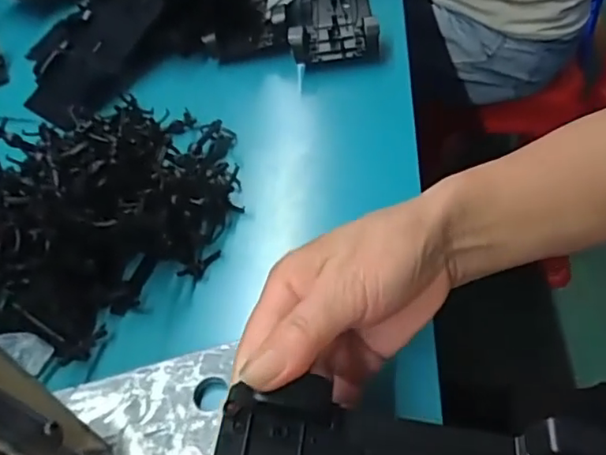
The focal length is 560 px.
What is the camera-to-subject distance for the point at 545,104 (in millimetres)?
858

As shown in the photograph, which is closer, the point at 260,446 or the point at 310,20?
the point at 260,446

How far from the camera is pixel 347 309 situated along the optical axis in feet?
0.791

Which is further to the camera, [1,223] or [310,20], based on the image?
[310,20]

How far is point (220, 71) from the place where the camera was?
516 mm

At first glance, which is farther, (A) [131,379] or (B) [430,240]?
(A) [131,379]

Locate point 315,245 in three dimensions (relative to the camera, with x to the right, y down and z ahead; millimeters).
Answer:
(7, 7, 265)

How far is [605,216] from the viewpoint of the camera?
0.323m

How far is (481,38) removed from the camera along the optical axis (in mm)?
735

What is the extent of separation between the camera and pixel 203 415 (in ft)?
1.017

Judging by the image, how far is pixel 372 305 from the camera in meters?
0.248

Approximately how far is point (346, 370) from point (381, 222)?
0.078 m

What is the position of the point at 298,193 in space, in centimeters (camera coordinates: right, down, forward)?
(-0.2, -2.7, 41.4)

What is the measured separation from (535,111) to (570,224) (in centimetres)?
61.9

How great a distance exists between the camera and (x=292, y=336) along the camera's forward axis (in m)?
0.233

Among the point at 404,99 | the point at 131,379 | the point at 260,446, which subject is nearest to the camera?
the point at 260,446

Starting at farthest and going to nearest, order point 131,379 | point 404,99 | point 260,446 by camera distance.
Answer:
point 404,99 → point 131,379 → point 260,446

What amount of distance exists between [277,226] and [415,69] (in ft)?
1.544

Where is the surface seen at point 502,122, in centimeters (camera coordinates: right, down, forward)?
(31.9, -17.0, 86.1)

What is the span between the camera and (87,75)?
51.6 cm

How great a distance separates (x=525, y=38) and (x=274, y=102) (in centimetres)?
43.1

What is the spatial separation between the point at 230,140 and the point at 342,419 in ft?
0.849

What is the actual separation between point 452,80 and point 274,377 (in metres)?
0.652
